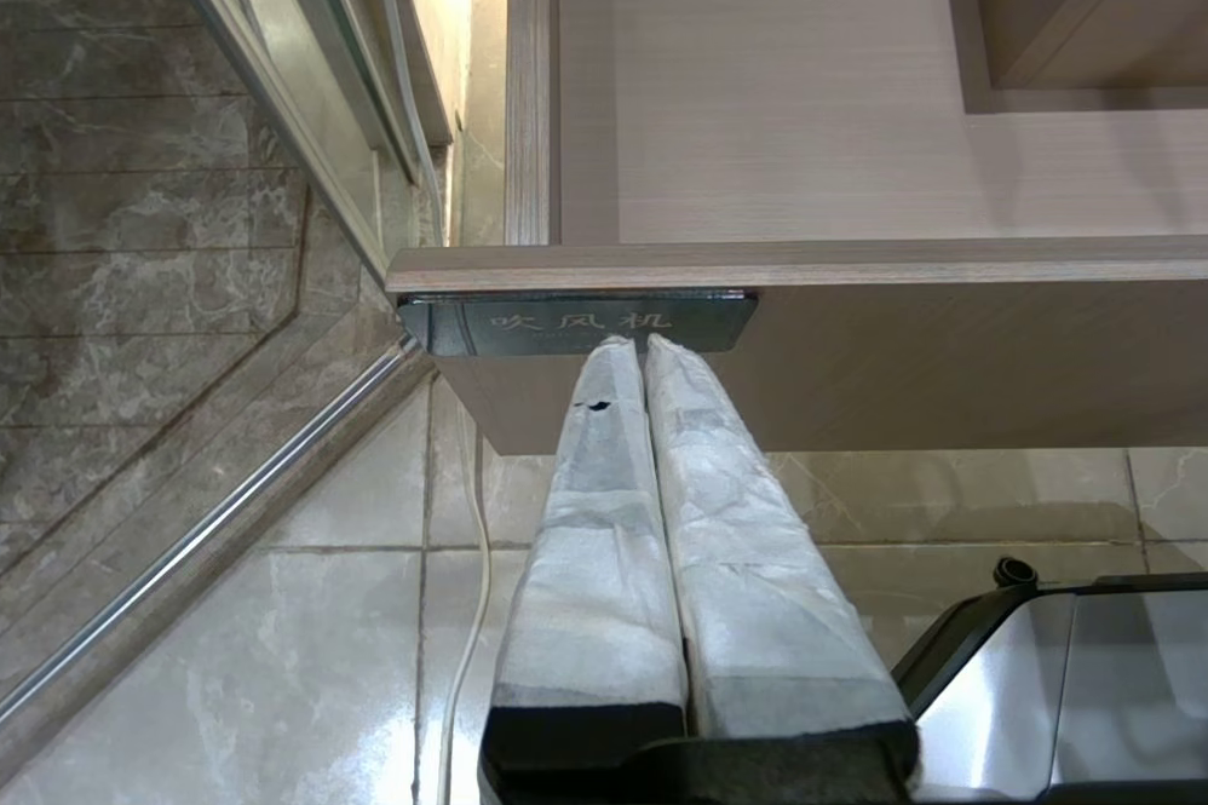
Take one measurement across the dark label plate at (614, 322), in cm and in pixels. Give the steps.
Real span ≈ 9.9 cm
Endpoints: (406, 325), (746, 321)
Span in the image = √((746 − 406)² + (325 − 321)²) = 340 px
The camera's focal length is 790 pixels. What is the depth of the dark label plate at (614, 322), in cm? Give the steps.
Distance from the camera = focal length × real span / span in the image = 790 × 9.9 / 340 = 23.0 cm
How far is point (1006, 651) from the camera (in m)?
0.38
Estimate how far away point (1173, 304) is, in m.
0.23
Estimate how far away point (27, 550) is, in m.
0.61
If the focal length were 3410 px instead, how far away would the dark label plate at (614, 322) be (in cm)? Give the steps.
Distance from the camera = focal length × real span / span in the image = 3410 × 9.9 / 340 = 99.3 cm
